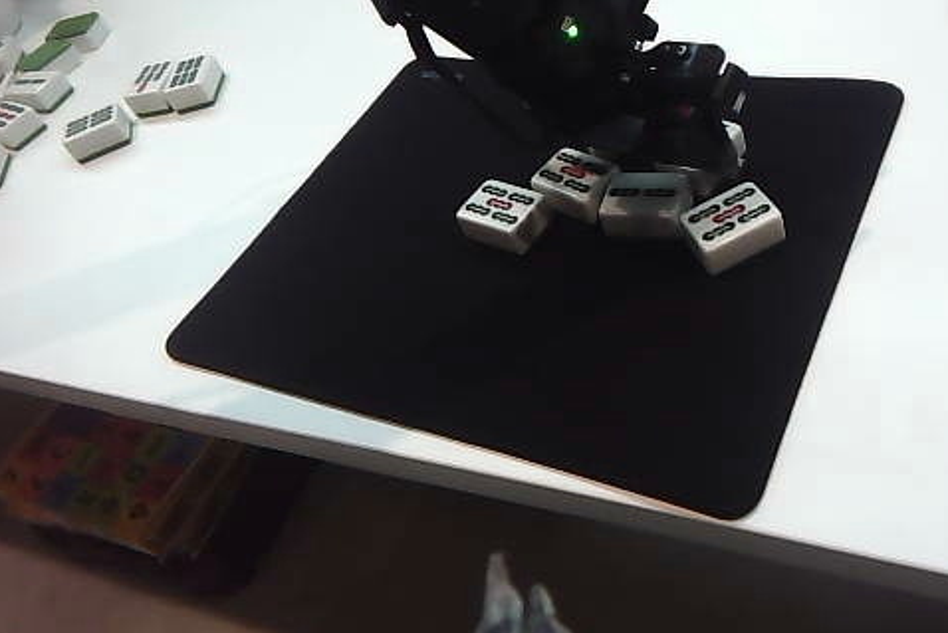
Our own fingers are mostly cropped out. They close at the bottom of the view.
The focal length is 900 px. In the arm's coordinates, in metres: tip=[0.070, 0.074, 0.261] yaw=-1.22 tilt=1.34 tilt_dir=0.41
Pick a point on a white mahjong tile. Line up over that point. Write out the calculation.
White mahjong tile: pixel (504, 217)
Spot straight below the gripper: below the image
Offset right in the image ≈ -0.113 m
Offset up in the image ≈ 0.329 m
Image right, in the arm's axes = (cos(yaw), sin(yaw)) = (cos(-1.22), sin(-1.22)) = (0.344, -0.939)
Image up, in the arm's axes = (-sin(yaw), cos(yaw)) = (0.939, 0.344)
Move = offset right × image right + offset up × image up = -0.113 × (0.344, -0.939) + 0.329 × (0.939, 0.344) = (0.270, 0.219) m
New position = tip + move = (0.070, 0.074) + (0.270, 0.219) = (0.340, 0.293) m
Length of the move = √(0.270² + 0.219²) = 0.348 m
Lined up before moving (within 0.02 m)? 0.348 ≥ 0.02, so no
